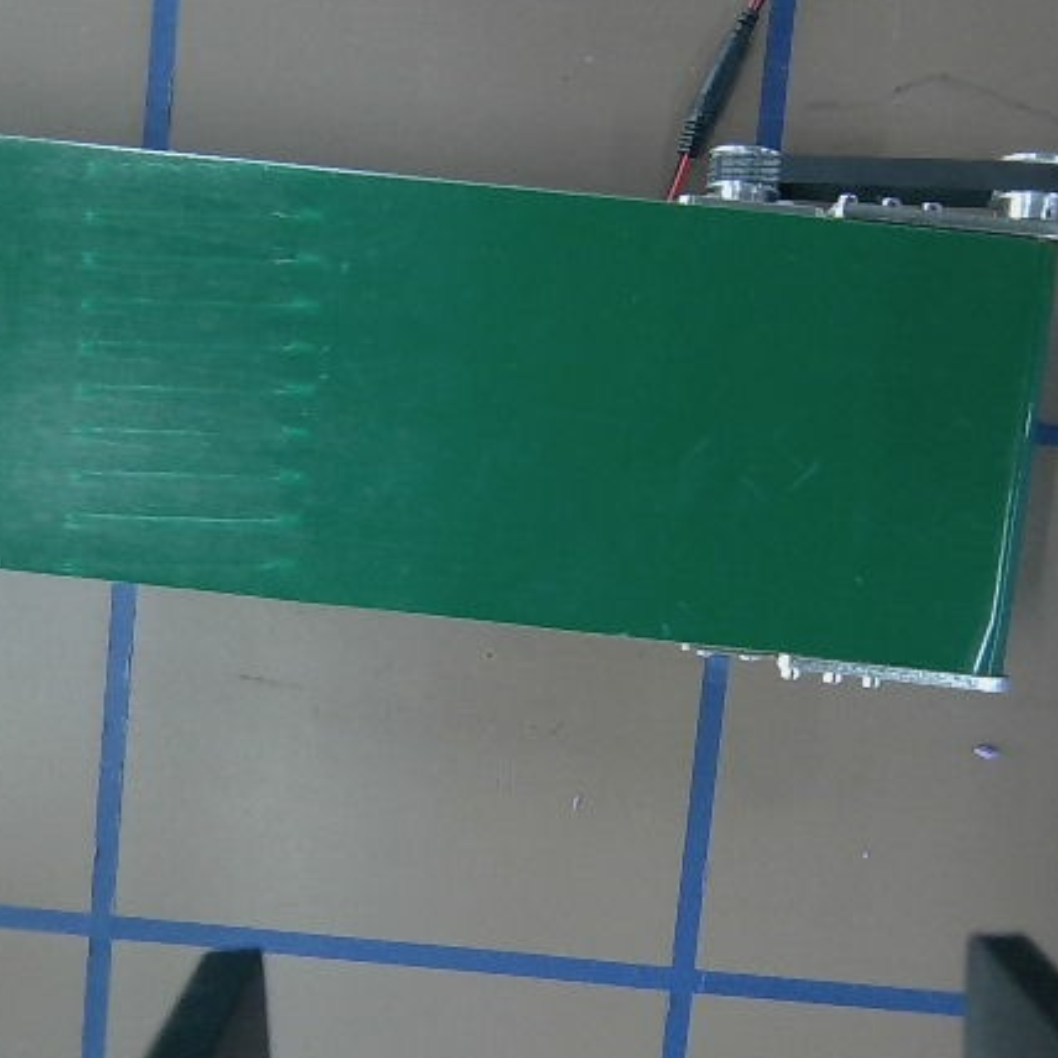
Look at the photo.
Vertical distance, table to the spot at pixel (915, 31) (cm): 0.0
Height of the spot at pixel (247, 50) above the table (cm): 0.0
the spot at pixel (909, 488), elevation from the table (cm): 6.8
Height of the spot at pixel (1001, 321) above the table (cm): 6.8
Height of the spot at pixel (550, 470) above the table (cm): 6.9
